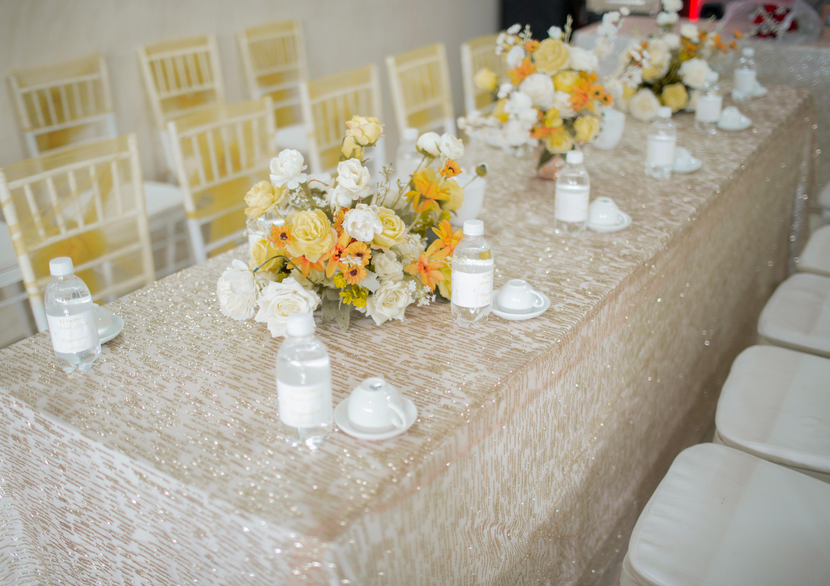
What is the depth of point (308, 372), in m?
0.877
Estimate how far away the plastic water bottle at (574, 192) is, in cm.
148.8
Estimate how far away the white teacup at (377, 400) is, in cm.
91.9
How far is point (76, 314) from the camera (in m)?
1.060
